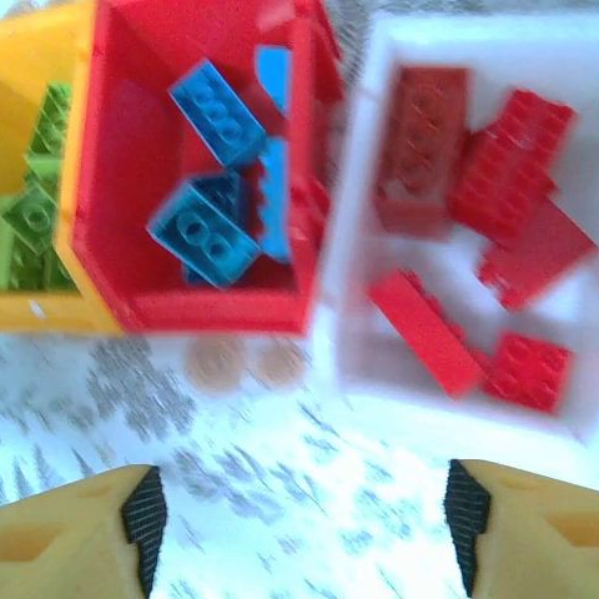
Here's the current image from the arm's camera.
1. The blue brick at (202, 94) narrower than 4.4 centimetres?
yes
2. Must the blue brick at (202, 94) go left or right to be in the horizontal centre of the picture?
right
